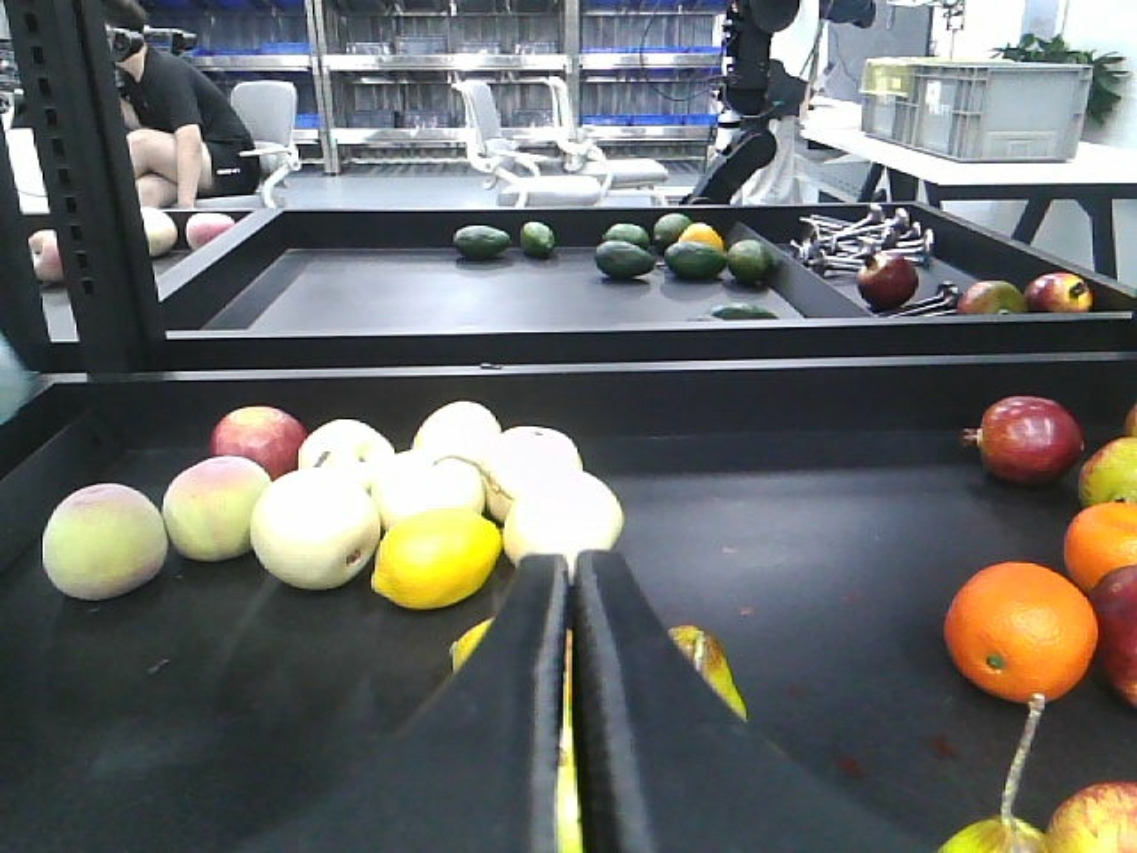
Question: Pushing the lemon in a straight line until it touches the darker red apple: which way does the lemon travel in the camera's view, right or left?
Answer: Right

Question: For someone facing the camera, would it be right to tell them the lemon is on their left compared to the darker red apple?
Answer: No

